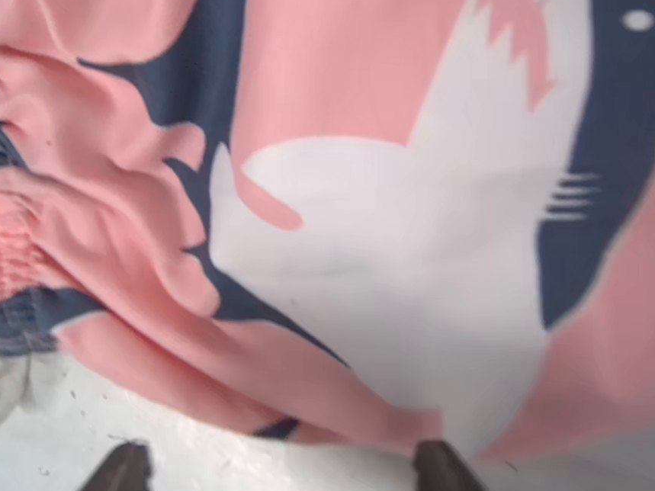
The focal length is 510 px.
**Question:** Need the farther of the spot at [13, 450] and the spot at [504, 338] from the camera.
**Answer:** the spot at [13, 450]

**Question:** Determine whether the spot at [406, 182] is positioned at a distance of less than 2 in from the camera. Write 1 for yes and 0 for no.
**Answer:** 0

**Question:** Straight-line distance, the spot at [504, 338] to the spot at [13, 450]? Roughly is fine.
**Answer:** 6 in

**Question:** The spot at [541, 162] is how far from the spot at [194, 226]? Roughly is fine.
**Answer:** 3 in

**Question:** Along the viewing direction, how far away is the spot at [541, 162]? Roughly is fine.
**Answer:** 4 in

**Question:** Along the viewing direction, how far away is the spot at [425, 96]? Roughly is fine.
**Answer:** 4 in

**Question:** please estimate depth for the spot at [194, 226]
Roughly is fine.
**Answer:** 5 in

